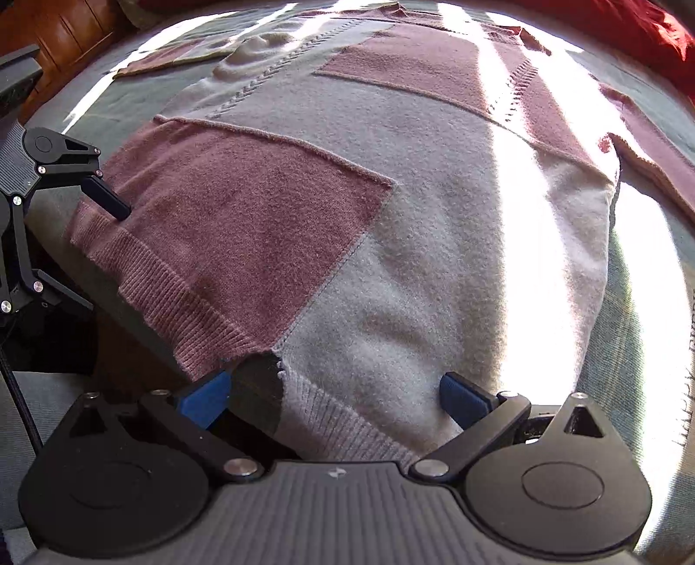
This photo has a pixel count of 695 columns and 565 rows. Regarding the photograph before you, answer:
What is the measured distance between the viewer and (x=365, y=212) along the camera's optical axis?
18.6cm

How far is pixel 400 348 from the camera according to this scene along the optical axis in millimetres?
155

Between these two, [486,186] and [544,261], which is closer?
[544,261]

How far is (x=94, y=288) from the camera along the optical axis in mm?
224

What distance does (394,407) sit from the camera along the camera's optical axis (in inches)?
5.66

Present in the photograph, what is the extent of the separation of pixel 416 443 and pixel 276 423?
0.073 metres

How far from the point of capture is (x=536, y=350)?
14.1cm

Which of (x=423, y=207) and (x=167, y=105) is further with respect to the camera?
(x=167, y=105)

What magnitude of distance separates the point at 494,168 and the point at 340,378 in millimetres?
165

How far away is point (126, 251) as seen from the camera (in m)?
0.209

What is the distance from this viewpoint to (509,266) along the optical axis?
0.522 feet

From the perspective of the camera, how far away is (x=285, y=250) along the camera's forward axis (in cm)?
18.3

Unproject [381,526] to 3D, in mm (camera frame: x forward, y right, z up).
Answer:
(43, 7, -37)

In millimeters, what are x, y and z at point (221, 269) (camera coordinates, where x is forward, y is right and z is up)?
(181, -68, 17)

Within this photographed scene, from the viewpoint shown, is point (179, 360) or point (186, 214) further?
point (186, 214)

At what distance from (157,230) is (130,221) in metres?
0.040

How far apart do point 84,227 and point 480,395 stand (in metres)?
0.335

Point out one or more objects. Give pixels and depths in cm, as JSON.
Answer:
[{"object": "sweater", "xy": [434, 217], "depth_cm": 17.8}, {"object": "grey-green bed cover", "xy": [108, 100], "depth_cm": 38.6}, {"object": "grey ribbed hem", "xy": [339, 417], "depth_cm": 14.7}]
